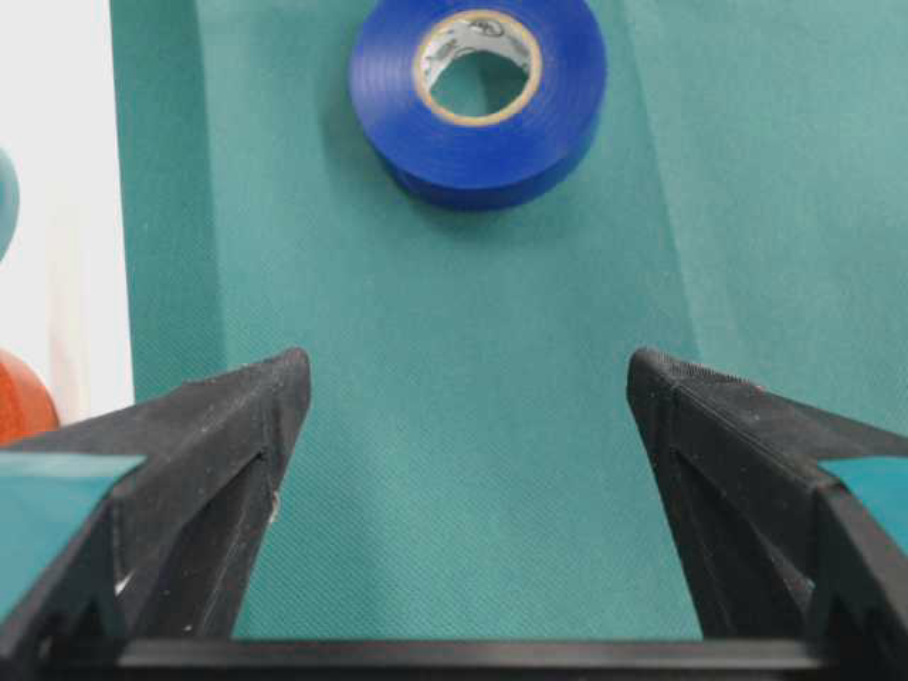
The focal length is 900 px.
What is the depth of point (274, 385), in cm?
14.8
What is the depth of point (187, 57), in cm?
28.6
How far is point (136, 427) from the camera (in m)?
0.118
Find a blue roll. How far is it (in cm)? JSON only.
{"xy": [500, 159], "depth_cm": 24.8}
